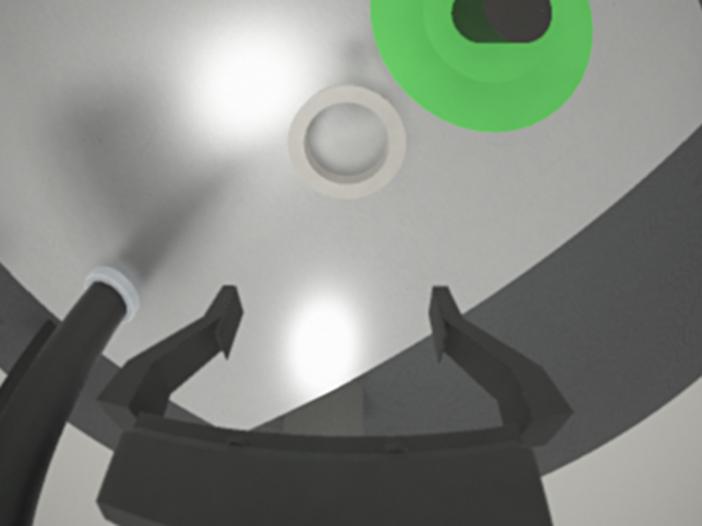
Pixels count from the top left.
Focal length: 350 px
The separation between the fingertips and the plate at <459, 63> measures 26 cm.
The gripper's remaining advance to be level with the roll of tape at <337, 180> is 21 cm.
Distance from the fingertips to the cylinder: 21 cm.
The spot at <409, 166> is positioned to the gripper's right.
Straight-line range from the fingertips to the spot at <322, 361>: 39 cm.
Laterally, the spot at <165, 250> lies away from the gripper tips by 23 cm left.
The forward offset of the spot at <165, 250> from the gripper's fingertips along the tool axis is 22 cm.
